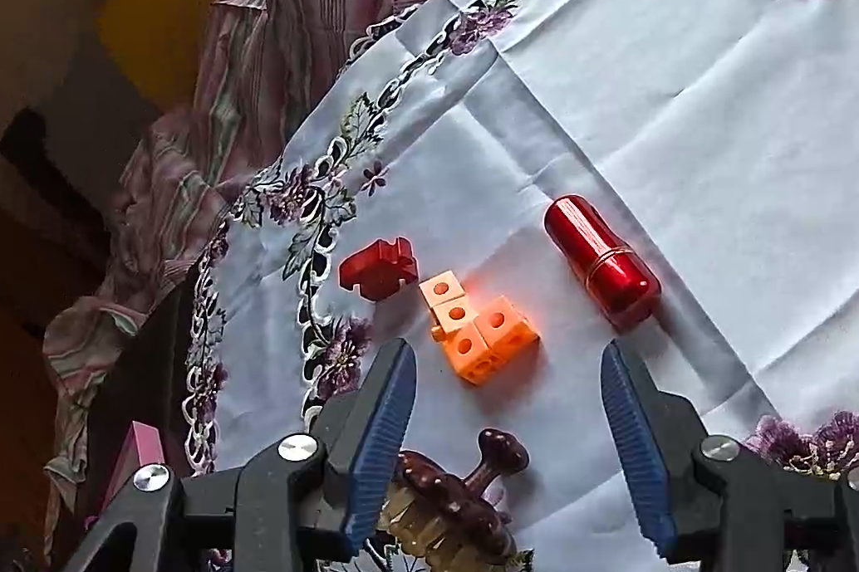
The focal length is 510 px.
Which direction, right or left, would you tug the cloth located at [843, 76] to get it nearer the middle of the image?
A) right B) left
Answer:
B) left
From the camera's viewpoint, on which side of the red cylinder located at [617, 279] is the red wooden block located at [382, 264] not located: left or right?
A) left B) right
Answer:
B) right
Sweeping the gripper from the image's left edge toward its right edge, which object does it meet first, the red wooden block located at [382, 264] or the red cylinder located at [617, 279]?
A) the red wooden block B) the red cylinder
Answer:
A) the red wooden block
